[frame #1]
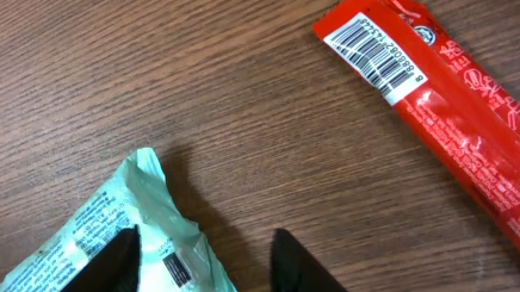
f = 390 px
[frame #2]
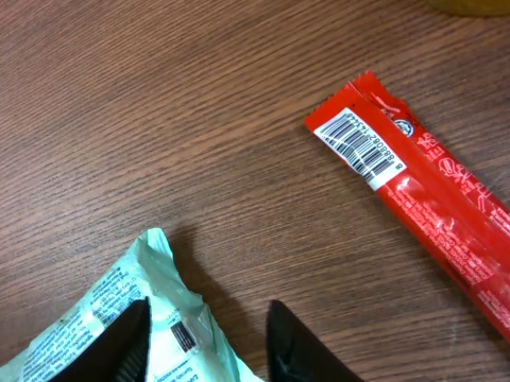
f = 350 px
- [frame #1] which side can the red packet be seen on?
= right
